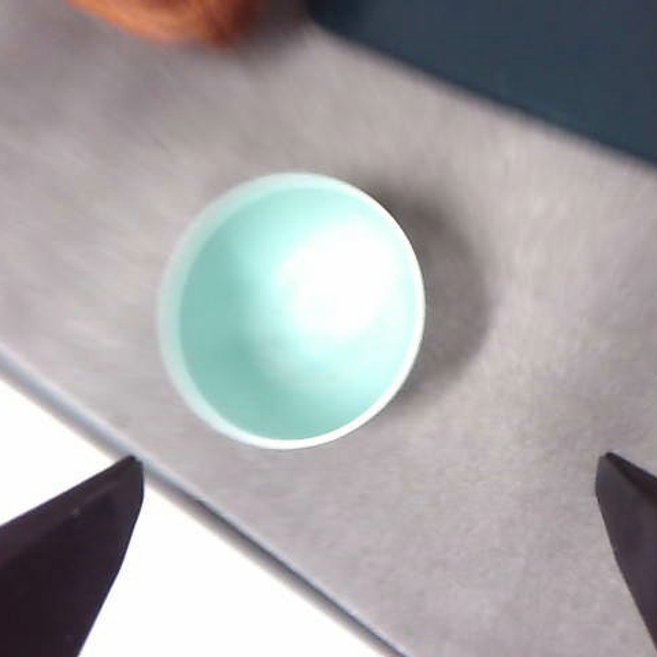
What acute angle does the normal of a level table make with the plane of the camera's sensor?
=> about 69 degrees
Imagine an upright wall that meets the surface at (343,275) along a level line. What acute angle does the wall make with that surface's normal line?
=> about 3 degrees
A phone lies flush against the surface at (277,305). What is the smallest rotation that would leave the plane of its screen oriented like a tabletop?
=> about 23 degrees
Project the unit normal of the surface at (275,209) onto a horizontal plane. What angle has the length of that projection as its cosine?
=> about 16 degrees
